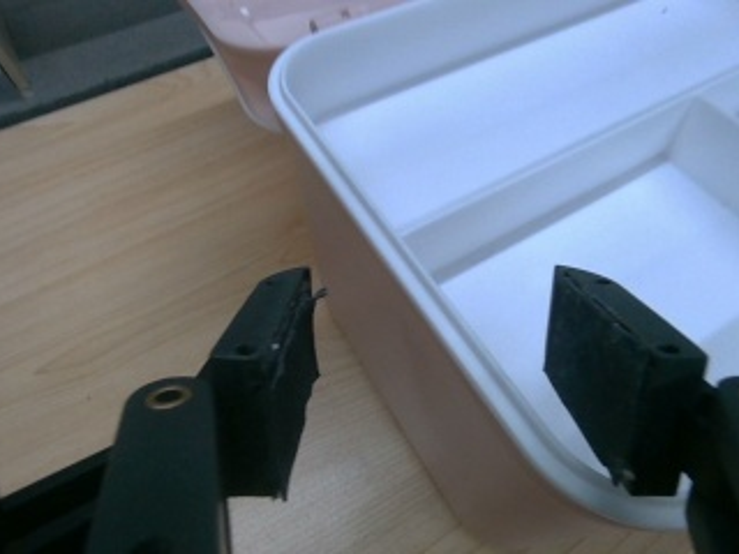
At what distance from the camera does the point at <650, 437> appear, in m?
0.069 m.

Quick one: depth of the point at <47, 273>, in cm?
26.7 cm.

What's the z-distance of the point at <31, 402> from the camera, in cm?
22.9 cm.

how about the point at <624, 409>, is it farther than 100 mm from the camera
No.

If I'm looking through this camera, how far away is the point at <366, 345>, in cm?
19.9 cm.

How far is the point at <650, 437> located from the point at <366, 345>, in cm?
13.6 cm.

